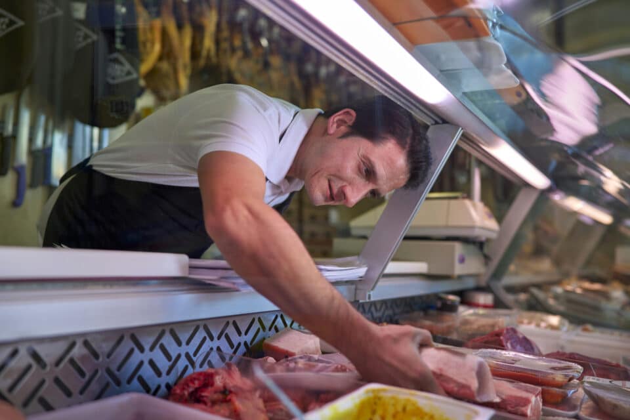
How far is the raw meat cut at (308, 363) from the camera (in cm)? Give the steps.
Edges: (263, 364), (351, 364)
Physical size ≈ 17.4 cm
Size in pixels = 351 - 263 = 88 px
Focal length ≈ 490 px
Depth = focal length · physical size / size in pixels = 490 · 17.4 / 88 = 96.9 cm
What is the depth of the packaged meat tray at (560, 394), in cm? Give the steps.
Edges: (541, 394), (580, 386)
Physical size ≈ 9.5 cm
Size in pixels = √((580 - 541)² + (394 - 386)²) = 40 px
Depth = focal length · physical size / size in pixels = 490 · 9.5 / 40 = 116.4 cm
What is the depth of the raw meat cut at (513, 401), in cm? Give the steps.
Edges: (491, 404), (541, 414)
Physical size ≈ 10.5 cm
Size in pixels = √((541 - 491)² + (414 - 404)²) = 51 px
Depth = focal length · physical size / size in pixels = 490 · 10.5 / 51 = 100.9 cm
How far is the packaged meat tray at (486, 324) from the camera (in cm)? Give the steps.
Edges: (455, 331), (517, 313)
Physical size ≈ 28.1 cm
Size in pixels = √((517 - 455)² + (331 - 313)²) = 65 px
Depth = focal length · physical size / size in pixels = 490 · 28.1 / 65 = 211.8 cm
